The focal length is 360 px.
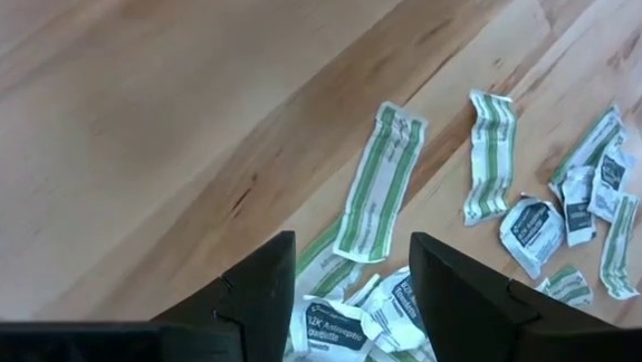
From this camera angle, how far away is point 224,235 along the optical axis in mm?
165

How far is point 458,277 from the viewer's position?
0.075 metres

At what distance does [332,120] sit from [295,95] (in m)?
0.023

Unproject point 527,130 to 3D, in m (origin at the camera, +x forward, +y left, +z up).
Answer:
(0.241, -0.138, 0.034)

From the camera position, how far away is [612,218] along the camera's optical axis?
11.07 inches

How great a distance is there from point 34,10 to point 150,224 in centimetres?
9.0

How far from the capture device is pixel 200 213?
16.1 cm

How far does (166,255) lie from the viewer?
6.13 inches

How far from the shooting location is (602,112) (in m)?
0.273

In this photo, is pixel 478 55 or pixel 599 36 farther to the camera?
pixel 599 36

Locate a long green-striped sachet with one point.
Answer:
(376, 181)

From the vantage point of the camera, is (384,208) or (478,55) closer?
(384,208)

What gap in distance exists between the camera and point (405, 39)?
200 mm

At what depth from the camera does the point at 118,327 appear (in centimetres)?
3.5

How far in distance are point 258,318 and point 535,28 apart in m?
0.264

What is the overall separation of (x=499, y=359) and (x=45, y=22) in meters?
0.177

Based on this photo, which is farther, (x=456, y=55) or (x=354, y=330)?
(x=456, y=55)

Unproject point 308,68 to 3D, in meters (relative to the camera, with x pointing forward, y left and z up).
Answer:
(0.178, 0.006, 0.055)
